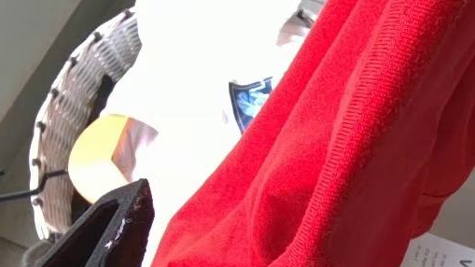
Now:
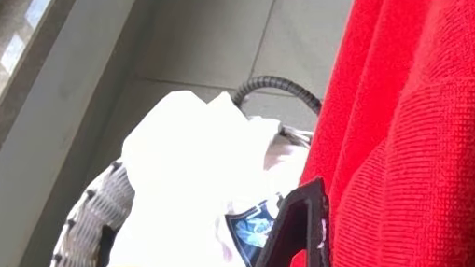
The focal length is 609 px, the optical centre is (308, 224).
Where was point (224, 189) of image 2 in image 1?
[233, 58]
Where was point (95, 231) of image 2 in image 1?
[95, 78]
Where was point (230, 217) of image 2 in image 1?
[234, 87]
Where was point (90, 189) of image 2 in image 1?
[98, 33]
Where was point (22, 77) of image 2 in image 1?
out of view
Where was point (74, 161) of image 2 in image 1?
[81, 18]
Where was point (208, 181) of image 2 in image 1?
[218, 46]
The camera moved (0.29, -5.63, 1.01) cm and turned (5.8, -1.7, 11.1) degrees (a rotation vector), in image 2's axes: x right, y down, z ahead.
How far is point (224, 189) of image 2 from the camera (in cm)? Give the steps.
In image 1: (233, 58)
Lens distortion: small
Without the rotation = (233, 58) rotated by (-5.8, 1.7, -11.1) degrees = (229, 138)
Disparity in y = 138 − 189 = -51 px
Pixels from centre = 138 − 224 = -86 px
Depth = (focal length × move down − pixels from centre × move ahead) ÷ disparity = (609 × (-5.63) − (-86) × 1.01) ÷ (-51) = (-3428.67 − (-86.86)) ÷ (-51) = -3341.81 ÷ (-51) = 65.5 cm
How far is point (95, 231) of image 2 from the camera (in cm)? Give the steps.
In image 1: (95, 78)
Lens distortion: small
Without the rotation = (95, 78) rotated by (-5.8, 1.7, -11.1) degrees = (101, 183)
Disparity in y = 183 − 231 = -48 px
Pixels from centre = 183 − 224 = -41 px
Depth = (focal length × move down − pixels from centre × move ahead) ÷ disparity = (609 × (-5.63) − (-41) × 1.01) ÷ (-48) = (-3428.67 − (-41.41)) ÷ (-48) = -3387.26 ÷ (-48) = 70.6 cm
